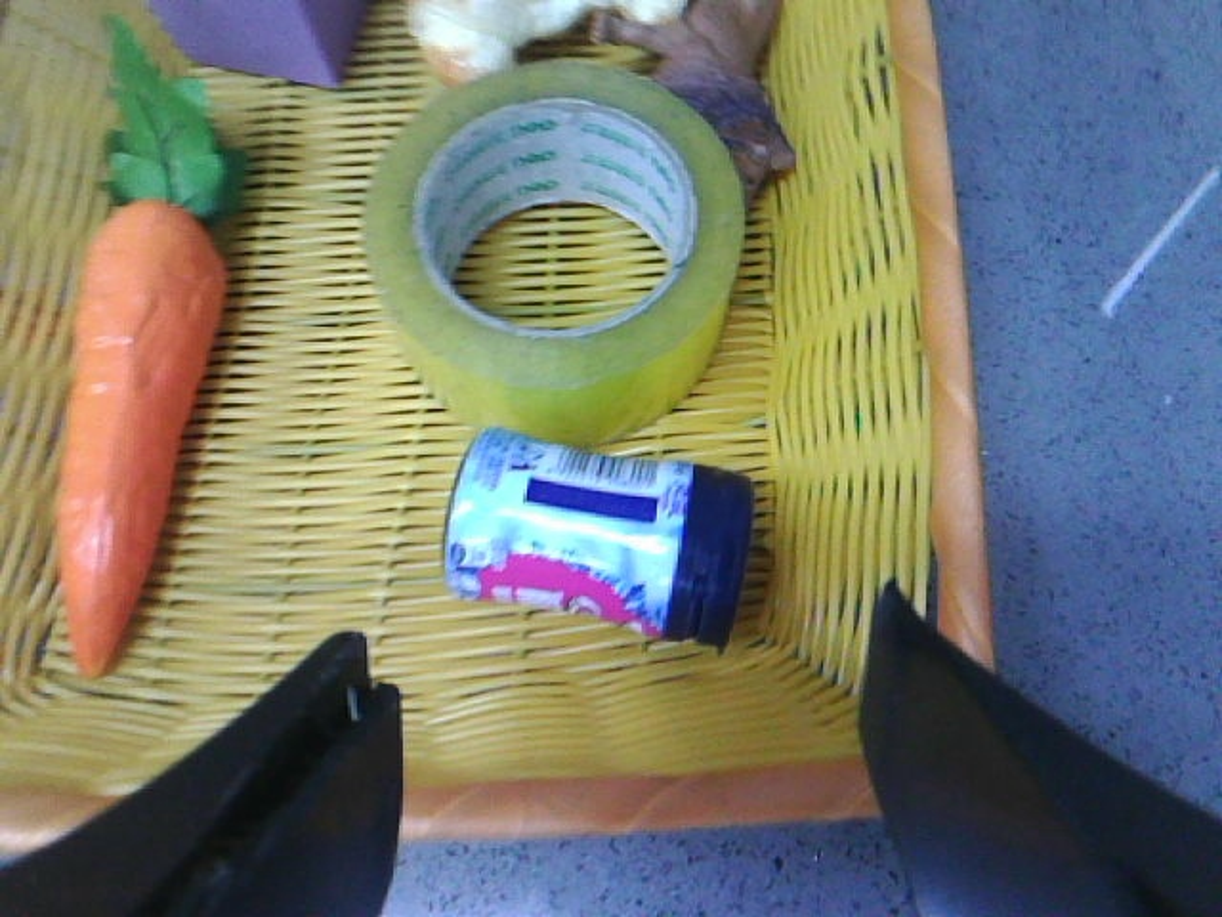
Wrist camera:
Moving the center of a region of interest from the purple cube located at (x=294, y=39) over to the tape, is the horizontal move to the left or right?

right

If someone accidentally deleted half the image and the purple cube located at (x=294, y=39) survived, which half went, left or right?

right

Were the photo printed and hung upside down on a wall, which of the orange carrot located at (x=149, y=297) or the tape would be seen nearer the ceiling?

the orange carrot

